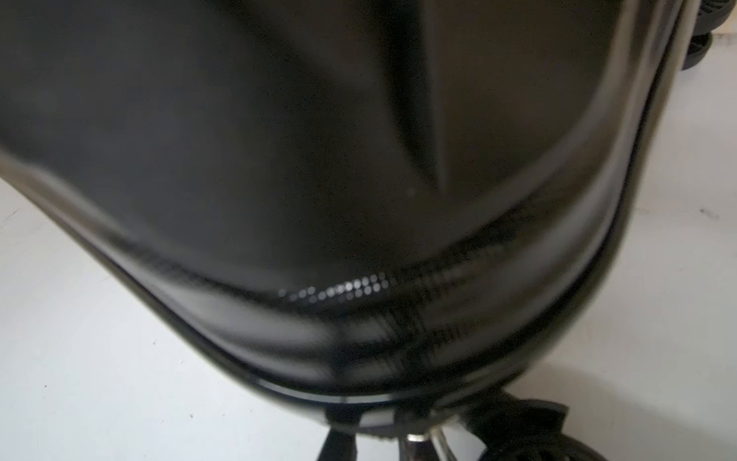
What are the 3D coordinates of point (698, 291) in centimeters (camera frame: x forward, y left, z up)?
(16.1, -15.9, -2.8)

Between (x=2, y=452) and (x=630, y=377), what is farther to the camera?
(x=2, y=452)

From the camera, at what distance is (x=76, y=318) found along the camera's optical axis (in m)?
0.248

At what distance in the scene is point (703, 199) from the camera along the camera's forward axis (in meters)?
0.191

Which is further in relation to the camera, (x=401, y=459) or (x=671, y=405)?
(x=671, y=405)

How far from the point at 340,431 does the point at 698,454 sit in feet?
0.475

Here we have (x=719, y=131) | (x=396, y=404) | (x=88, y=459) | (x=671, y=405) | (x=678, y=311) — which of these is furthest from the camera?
(x=719, y=131)

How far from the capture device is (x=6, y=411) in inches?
8.29

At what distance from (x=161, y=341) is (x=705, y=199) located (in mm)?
342

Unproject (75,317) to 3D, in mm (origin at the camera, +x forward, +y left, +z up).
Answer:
(249, 225, -63)

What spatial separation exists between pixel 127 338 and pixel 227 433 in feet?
0.366

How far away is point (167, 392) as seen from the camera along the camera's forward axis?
19.3cm

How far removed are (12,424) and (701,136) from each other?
0.474m

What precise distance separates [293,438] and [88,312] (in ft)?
0.658

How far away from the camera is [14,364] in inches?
9.20

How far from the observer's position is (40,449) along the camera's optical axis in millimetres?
189

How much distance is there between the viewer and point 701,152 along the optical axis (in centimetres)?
21.1

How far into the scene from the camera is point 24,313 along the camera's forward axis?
265 millimetres

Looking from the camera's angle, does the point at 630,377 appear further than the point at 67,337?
No

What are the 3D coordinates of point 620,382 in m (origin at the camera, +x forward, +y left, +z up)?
(0.145, -0.110, -0.062)

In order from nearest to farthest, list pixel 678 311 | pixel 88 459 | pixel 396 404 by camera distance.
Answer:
1. pixel 396 404
2. pixel 678 311
3. pixel 88 459

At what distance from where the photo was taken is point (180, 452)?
17.0 centimetres

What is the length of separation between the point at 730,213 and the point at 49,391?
1.383 ft
